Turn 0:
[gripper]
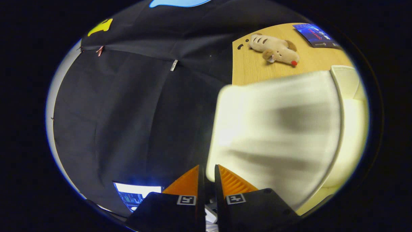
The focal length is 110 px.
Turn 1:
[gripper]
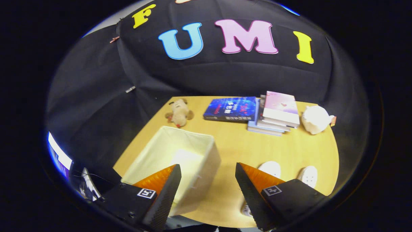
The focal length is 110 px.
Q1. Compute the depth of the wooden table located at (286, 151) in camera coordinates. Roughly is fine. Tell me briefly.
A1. 326 millimeters, roughly.

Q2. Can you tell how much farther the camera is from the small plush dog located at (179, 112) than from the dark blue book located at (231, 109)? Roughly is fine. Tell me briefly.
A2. Roughly 87 millimeters farther from the camera.

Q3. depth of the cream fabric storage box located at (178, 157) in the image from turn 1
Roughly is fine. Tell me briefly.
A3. 407 millimeters or so.

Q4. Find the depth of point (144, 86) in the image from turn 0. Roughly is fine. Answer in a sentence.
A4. That's 623 millimeters.

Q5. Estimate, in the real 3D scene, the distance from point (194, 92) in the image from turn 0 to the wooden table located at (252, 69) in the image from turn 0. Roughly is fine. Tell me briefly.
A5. Around 483 millimeters, point to point.

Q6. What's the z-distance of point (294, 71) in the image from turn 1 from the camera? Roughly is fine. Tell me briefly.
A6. Estimated at 509 millimeters.

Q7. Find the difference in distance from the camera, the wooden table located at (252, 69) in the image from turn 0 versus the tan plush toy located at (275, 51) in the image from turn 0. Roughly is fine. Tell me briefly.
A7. by 151 millimeters

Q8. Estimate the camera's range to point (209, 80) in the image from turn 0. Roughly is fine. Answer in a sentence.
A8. The camera is 853 millimeters from point (209, 80) in the image from turn 0.

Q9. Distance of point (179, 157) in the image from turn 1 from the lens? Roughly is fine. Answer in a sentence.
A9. The camera is 409 millimeters from point (179, 157) in the image from turn 1.

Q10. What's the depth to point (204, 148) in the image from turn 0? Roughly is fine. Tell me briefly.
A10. Depth: 806 millimeters.

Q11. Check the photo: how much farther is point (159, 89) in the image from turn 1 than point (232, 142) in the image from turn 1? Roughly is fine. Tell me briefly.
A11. Around 528 millimeters, I think.

